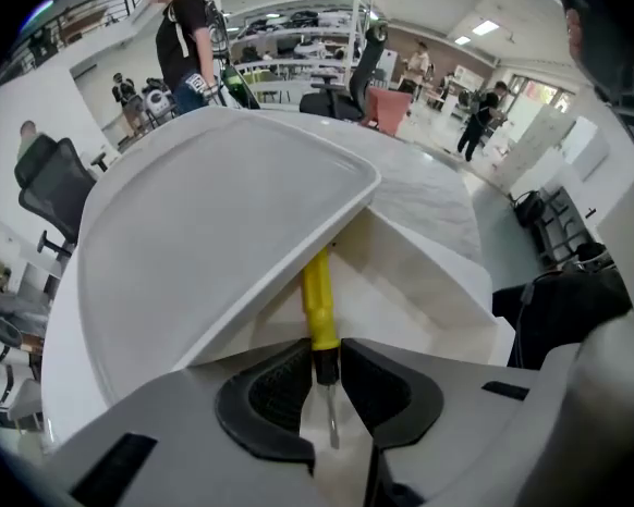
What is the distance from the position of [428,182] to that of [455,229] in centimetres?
8.7

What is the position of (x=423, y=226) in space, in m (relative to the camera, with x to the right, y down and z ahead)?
(0.140, -0.036, 0.193)

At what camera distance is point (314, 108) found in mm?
1014

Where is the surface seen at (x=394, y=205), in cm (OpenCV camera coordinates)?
(10.1, -6.4, 19.8)

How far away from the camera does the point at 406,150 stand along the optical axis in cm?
24.6

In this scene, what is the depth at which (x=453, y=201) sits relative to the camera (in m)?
0.202

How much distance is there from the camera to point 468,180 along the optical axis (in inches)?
59.70

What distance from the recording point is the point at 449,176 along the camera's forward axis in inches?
8.90

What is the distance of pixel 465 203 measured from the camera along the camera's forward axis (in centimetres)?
19.8

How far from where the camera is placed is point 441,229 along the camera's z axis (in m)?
0.191

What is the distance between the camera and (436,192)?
21.1cm

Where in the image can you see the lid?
(221, 222)
